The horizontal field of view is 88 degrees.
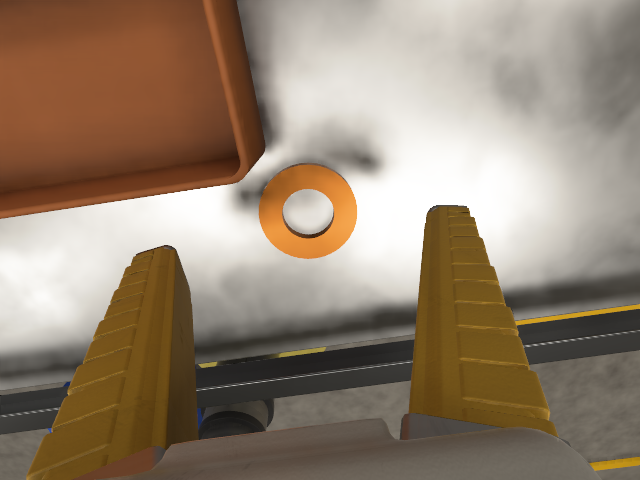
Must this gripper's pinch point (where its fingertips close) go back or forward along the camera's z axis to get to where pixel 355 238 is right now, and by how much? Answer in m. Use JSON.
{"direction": "forward", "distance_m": 0.077}

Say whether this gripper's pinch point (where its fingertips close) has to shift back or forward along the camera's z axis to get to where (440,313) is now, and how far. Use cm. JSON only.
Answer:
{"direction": "back", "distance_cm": 8.3}

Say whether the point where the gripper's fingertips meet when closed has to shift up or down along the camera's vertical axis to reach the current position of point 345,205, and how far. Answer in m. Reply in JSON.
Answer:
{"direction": "up", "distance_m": 0.029}

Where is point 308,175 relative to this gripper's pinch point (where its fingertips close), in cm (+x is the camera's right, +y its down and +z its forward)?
(0.1, -4.8, 4.9)

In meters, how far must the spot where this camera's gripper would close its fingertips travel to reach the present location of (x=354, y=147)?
0.09

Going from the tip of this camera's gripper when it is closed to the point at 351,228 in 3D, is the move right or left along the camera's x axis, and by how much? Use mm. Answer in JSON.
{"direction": "right", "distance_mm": 30}

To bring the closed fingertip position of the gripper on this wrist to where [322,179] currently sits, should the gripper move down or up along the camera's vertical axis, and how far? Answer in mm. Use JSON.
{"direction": "up", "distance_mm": 45}

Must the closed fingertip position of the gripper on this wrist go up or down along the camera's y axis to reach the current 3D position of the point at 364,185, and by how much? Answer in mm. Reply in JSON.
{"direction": "up", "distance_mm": 43}

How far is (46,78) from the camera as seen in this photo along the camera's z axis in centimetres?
19.4

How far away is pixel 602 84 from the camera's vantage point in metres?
0.21

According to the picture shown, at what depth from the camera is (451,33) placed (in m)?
0.20

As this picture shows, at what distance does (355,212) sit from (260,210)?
6.5 cm

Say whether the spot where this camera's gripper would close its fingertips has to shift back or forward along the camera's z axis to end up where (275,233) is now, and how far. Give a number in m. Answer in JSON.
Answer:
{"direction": "forward", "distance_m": 0.064}

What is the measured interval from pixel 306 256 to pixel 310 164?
0.217ft

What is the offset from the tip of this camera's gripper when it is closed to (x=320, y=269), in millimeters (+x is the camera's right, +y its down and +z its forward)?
(8, 17, 86)

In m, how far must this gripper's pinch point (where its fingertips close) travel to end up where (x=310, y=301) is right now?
0.11

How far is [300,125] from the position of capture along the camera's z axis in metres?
0.21

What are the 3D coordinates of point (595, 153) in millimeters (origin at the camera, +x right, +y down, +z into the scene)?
(188, -59, 225)

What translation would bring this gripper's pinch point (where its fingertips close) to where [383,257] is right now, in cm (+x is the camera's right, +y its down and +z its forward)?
(5.6, 0.8, 8.3)

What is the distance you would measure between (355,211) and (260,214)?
65 millimetres
